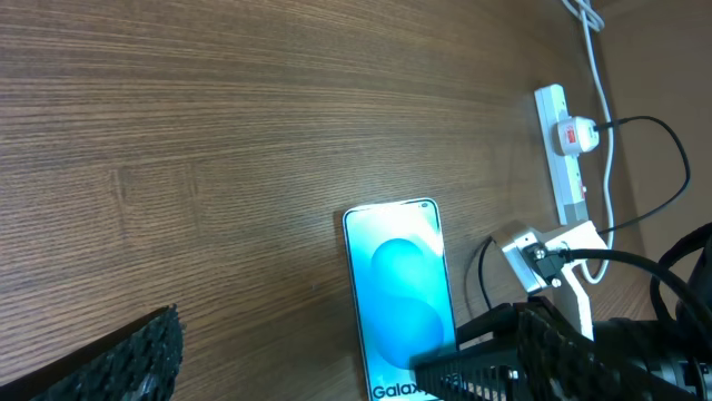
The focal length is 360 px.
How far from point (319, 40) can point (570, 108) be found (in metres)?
0.503

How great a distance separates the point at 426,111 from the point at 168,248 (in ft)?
0.854

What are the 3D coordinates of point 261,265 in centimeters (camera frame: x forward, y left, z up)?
(22.6, 6.0, -4.0)

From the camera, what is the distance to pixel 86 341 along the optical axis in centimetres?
16.7

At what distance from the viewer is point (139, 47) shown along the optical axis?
7.88 inches

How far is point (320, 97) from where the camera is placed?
27.5 centimetres

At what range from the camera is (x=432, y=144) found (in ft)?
1.156

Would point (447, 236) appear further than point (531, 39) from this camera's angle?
No

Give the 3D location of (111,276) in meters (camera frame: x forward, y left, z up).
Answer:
(0.177, 0.121, -0.037)

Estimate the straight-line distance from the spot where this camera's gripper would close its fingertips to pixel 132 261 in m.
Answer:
0.144

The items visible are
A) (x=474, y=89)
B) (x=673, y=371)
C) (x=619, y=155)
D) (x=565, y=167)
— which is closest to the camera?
(x=673, y=371)

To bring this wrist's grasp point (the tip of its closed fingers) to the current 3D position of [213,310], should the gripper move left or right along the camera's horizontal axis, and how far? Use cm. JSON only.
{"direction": "left", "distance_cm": 8.1}

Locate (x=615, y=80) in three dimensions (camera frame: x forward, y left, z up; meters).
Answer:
(0.749, -0.543, 0.253)

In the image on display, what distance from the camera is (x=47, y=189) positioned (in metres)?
0.166

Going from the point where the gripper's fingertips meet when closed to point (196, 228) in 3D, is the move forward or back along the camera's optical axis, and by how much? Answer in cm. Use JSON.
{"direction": "forward", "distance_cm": 11.0}

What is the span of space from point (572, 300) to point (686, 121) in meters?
0.715

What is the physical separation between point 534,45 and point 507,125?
7.40 inches

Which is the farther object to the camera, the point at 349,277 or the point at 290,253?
the point at 349,277

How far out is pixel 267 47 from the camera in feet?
0.827

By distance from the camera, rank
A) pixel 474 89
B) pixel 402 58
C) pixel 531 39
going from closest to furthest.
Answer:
pixel 402 58 → pixel 474 89 → pixel 531 39

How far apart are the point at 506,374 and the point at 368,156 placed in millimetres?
183

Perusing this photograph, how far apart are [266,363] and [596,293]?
21.91 inches

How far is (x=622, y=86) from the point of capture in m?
0.742

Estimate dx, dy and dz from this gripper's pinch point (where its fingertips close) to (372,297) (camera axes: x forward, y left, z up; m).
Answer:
(0.168, -0.012, -0.037)

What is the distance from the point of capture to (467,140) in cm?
39.3

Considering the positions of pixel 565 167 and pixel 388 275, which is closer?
pixel 388 275

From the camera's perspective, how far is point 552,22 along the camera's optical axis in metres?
0.608
